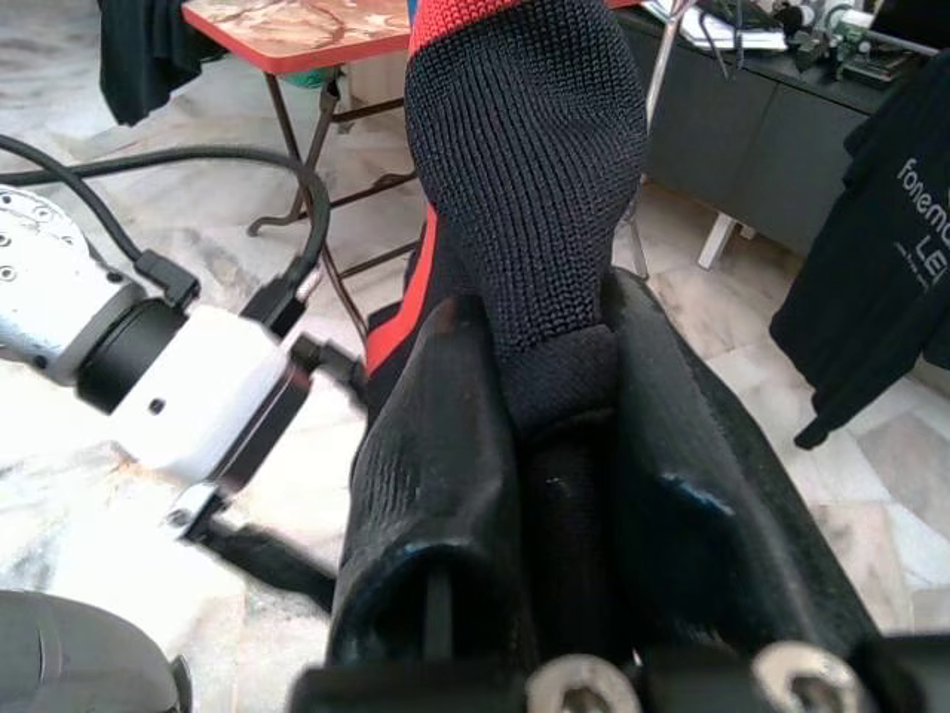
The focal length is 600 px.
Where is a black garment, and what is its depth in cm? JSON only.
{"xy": [153, 52], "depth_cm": 84.5}
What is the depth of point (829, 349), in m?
1.043
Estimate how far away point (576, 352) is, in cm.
6.5
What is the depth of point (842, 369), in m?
1.018
